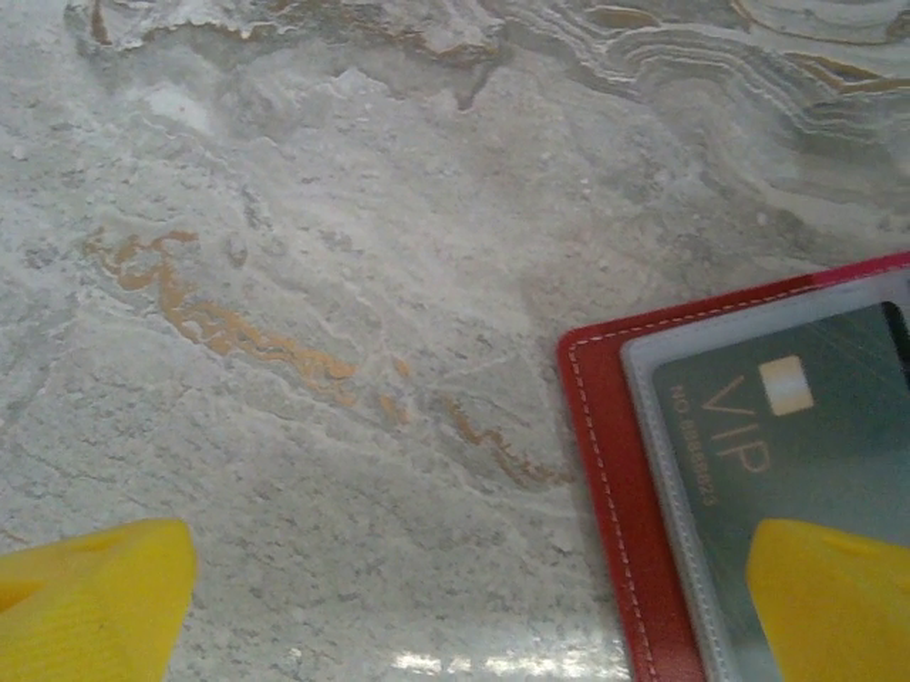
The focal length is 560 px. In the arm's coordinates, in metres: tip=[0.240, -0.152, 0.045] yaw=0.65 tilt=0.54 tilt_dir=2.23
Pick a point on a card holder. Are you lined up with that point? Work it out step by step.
Card holder: pixel (605, 485)
Where the gripper would land: (470, 512)
Gap right in the picture ≈ 0.029 m
Gap up in the picture ≈ 0.007 m
Picture right, in the arm's axes = (cos(yaw), sin(yaw)) = (cos(0.65), sin(0.65)) = (0.796, 0.605)
Picture up, in the arm's axes = (-sin(yaw), cos(yaw)) = (-0.605, 0.796)
Move = gap right × picture right + gap up × picture up = 0.029 × (0.796, 0.605) + 0.007 × (-0.605, 0.796) = (0.019, 0.023) m
New position = tip + move = (0.240, -0.152) + (0.019, 0.023) = (0.259, -0.129) m
Length of the move = √(0.019² + 0.023²) = 0.030 m
Lined up (within 0.02 m)? 0.030 ≥ 0.02, so no
